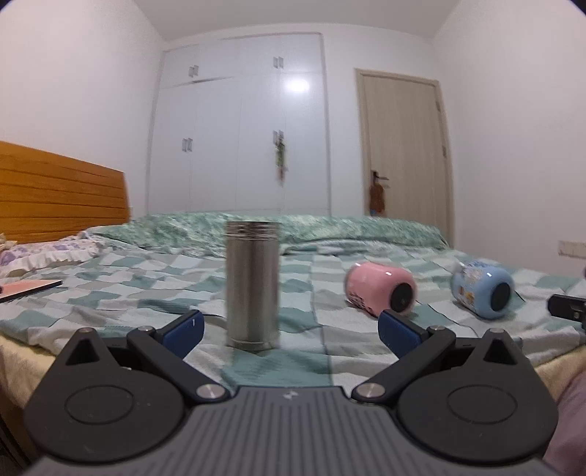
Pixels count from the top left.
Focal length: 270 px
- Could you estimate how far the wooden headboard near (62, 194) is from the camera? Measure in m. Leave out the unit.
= 1.19
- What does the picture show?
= A bedroom with a silver cylinder standing on a patterned bedspread, pink and blue cup-like objects lying nearby, and a dark gripper in front.
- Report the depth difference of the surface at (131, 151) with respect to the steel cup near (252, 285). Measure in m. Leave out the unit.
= 1.79
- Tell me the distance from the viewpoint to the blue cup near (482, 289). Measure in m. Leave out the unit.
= 0.33
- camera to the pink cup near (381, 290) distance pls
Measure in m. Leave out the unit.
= 0.37
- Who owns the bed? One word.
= Unknown
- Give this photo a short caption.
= A gripper faces a bed with a few cylindrical items on it.
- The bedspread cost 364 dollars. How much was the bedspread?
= 364 dollars
